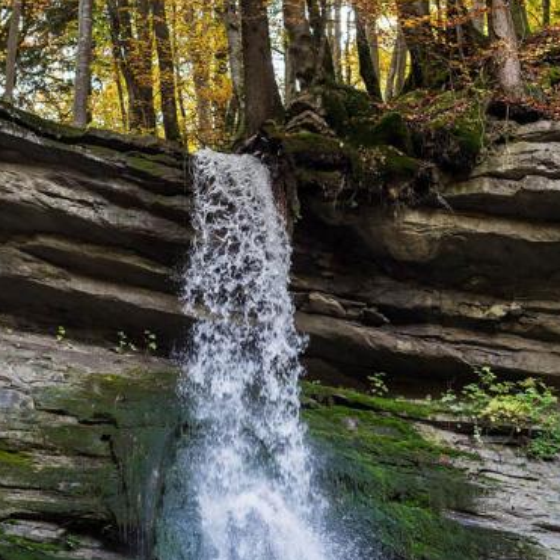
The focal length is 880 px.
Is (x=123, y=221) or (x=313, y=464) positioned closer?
(x=313, y=464)

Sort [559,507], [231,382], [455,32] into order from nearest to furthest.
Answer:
[559,507] → [231,382] → [455,32]

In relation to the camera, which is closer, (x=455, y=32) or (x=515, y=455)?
(x=515, y=455)

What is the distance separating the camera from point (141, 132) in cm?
1689

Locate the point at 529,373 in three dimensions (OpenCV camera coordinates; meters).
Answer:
(3.17, 1.19, 11.00)

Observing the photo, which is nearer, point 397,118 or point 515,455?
point 515,455

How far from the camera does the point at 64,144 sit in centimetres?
1109

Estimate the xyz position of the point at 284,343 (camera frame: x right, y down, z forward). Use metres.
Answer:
(0.06, 0.80, 11.06)

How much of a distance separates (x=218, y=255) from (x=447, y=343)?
3.19 metres

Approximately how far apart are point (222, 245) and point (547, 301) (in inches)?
169

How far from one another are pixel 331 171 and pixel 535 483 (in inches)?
182

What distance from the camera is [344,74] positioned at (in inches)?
961

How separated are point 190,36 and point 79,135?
7.76 metres

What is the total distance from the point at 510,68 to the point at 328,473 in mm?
6475

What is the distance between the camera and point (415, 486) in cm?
908

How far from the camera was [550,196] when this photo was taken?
10.9 meters

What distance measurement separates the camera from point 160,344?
11.3 metres

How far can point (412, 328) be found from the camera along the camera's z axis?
1159 centimetres

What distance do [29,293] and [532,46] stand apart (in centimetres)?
865

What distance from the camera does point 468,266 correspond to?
1142 cm

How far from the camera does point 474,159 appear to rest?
11.4 meters

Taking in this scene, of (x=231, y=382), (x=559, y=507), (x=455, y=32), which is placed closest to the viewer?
(x=559, y=507)

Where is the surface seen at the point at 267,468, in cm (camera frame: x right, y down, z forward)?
(-13, 202, 938)
